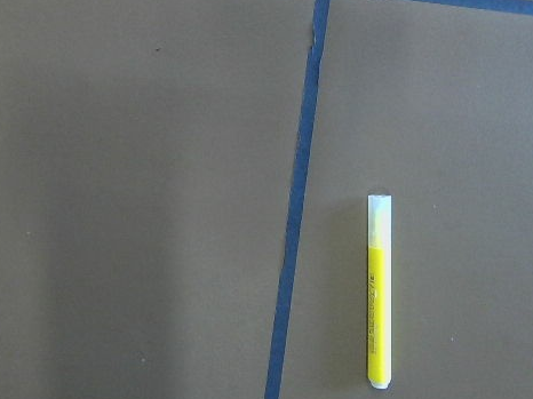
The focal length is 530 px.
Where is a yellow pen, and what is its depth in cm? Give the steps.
Location: (380, 204)
Opposite edges: (379, 194), (379, 388)
Size in pixels = 388 - 194 = 194 px
Physical size ≈ 13.4 cm
Depth = focal length × physical size / size in pixels = 530 × 13.4 / 194 = 36.6 cm
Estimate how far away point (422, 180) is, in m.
0.37
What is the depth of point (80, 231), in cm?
37.3
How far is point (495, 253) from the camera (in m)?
0.37
